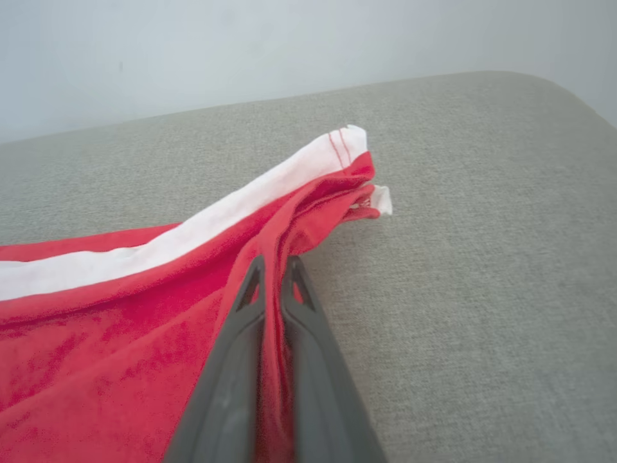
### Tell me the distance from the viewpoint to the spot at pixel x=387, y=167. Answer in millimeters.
approx. 229 millimeters

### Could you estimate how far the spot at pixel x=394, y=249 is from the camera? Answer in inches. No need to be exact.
approx. 7 inches

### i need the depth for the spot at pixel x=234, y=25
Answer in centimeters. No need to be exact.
approx. 39 centimeters

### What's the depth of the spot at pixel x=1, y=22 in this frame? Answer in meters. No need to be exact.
approx. 0.35 meters

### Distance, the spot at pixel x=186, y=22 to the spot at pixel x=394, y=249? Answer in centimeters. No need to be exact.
approx. 38 centimeters

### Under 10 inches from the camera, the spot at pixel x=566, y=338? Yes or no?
yes

